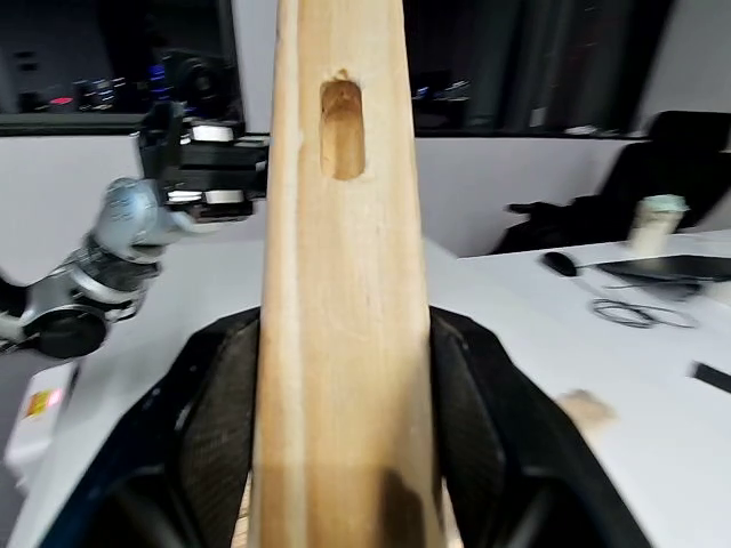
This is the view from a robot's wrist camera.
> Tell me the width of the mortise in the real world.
I'd say 1.1 cm.
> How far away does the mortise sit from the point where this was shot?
Depth: 9.8 cm.
